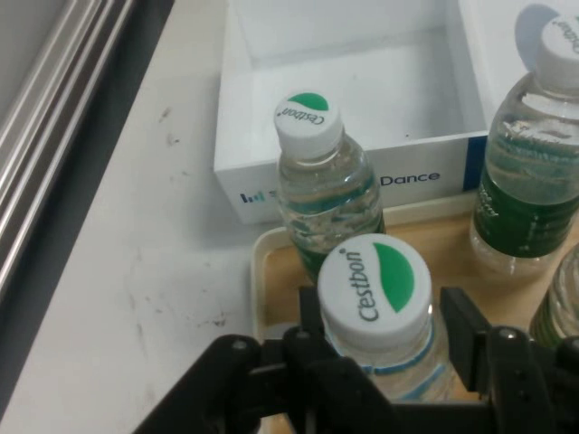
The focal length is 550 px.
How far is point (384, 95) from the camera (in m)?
0.50
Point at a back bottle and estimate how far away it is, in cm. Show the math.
Location: (325, 190)
Edges: (277, 200), (369, 160)
Span in pixels = sqrt((369 - 277)**2 + (200 - 160)**2) = 100 px
Real span ~ 5.6 cm
Distance from the camera = focal length * real span / span in pixels = 550 * 5.6 / 100 = 30.8 cm
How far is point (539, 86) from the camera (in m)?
0.26
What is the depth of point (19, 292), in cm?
60.0
